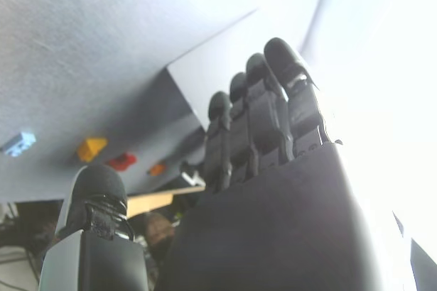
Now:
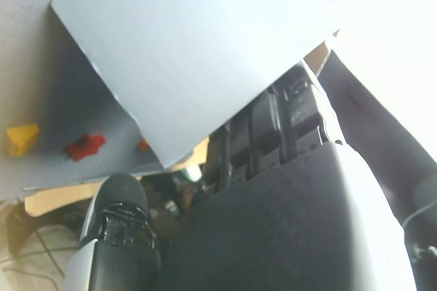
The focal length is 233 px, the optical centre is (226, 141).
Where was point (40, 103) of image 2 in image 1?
[118, 123]
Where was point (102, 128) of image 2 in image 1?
[138, 150]
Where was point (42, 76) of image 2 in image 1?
[132, 106]
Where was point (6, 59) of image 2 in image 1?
[122, 93]
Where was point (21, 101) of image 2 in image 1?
[109, 120]
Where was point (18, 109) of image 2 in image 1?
[103, 126]
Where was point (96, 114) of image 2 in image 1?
[142, 138]
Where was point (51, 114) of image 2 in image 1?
[118, 133]
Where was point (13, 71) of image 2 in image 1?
[120, 100]
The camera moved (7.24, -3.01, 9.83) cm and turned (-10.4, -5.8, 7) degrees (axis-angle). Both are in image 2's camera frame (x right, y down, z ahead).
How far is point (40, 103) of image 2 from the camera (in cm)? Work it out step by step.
Match in image 1: (118, 123)
Lens distortion: small
With the camera's turn undone = (118, 123) rotated by (10.4, 5.8, -7) degrees = (139, 93)
Disparity in x = 139 - 40 = 99 px
Pixels from centre = 139 - 226 = -87 px
Depth = (focal length * move right - pixels from centre * move ahead) / disparity = (233 * 7.24 - (-87) * 9.83) / 99 = (1686.92 - (-855.21)) / 99 = 2542.13 / 99 = 25.7 cm
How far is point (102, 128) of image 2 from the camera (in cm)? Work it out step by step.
Match in image 1: (138, 150)
Lens distortion: small
With the camera's turn undone = (138, 150) rotated by (10.4, 5.8, -7) degrees = (163, 117)
Disparity in x = 163 - 102 = 61 px
Pixels from centre = 163 - 226 = -63 px
Depth = (focal length * move right - pixels from centre * move ahead) / disparity = (233 * 7.24 - (-63) * 9.83) / 61 = (1686.92 - (-619.29)) / 61 = 2306.21 / 61 = 37.8 cm
